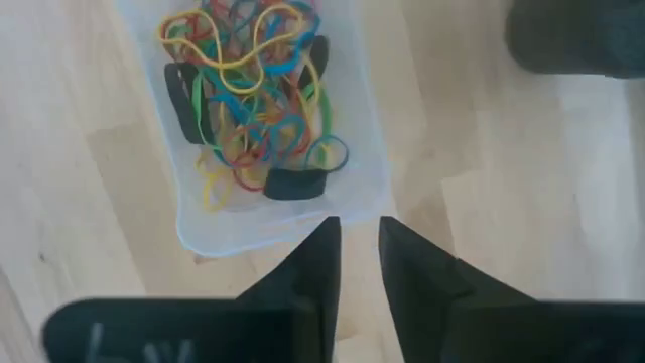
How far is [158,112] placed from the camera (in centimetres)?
26.2

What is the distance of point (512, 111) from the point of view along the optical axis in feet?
1.031

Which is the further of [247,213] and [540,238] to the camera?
[540,238]

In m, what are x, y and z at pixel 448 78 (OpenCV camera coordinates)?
(0.117, -0.096, 0.300)

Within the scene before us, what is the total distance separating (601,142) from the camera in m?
0.335

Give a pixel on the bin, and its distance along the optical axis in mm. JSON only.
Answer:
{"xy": [264, 230], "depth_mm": 289}

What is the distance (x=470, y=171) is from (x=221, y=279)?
0.253m

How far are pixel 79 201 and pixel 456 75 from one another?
0.341 m

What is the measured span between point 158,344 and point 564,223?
0.411 m

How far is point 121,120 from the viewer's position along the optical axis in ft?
0.848

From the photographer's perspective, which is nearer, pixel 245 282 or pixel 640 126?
pixel 245 282

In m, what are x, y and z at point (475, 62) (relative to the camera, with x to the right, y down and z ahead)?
(0.143, -0.111, 0.302)

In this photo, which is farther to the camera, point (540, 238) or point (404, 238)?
point (540, 238)

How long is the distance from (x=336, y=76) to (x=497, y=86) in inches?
6.17

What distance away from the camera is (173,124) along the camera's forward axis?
0.870ft

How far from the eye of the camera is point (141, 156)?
26.4 centimetres

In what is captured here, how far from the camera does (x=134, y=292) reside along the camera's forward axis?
27.7 cm

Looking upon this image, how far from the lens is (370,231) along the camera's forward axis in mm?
306
